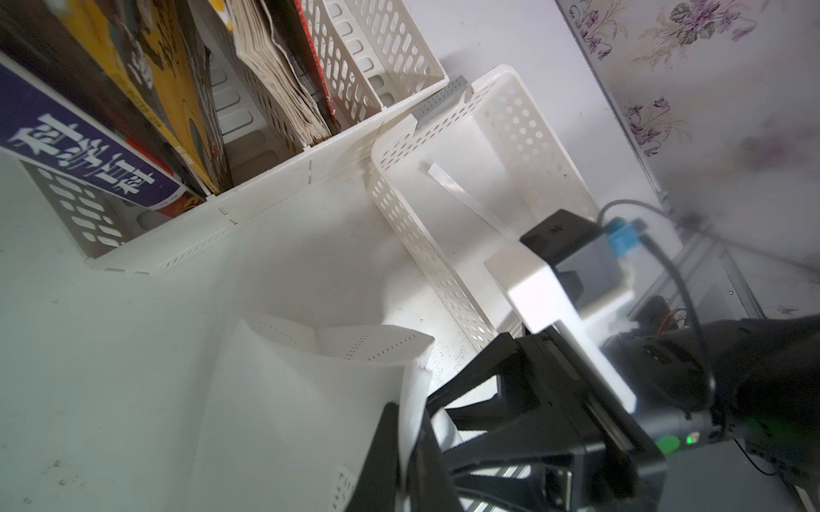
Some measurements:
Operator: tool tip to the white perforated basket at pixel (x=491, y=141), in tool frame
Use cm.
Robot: 12.0 cm to the right, 3.7 cm up and 35.9 cm forward in the hand's frame.
